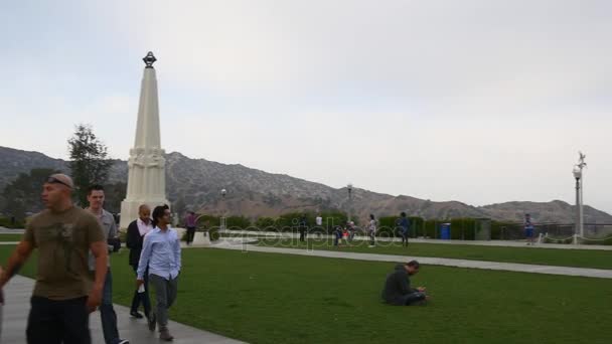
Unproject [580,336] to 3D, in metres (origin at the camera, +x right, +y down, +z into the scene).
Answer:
(3.50, 2.10, 7.66)

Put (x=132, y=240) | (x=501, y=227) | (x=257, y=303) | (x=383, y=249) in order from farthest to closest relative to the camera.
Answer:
(x=501, y=227)
(x=383, y=249)
(x=257, y=303)
(x=132, y=240)

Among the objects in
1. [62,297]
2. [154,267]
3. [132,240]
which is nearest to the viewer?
[62,297]

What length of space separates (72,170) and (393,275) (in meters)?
53.7

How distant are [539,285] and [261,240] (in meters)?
22.1

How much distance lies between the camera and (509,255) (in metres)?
21.6

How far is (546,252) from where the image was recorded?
23.4 m

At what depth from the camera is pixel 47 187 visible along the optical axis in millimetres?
4453

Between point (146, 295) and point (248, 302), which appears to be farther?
point (248, 302)

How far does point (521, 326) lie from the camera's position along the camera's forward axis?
8297 mm

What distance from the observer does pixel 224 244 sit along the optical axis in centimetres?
3023

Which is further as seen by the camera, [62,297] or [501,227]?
[501,227]

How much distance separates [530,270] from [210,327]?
11.0m

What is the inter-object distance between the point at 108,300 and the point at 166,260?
3.17ft

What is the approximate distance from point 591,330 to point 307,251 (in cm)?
1701

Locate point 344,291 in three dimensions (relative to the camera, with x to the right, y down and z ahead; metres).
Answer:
(0.77, 2.39, 12.02)

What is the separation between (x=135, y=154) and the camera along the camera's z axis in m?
35.3

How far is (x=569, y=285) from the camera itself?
13.0 meters

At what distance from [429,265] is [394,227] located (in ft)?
69.6

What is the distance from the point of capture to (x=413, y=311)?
380 inches

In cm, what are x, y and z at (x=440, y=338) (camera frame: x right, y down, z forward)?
(169, 209, 755)

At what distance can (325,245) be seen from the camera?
29391 mm

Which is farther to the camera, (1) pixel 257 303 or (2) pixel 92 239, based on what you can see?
(1) pixel 257 303
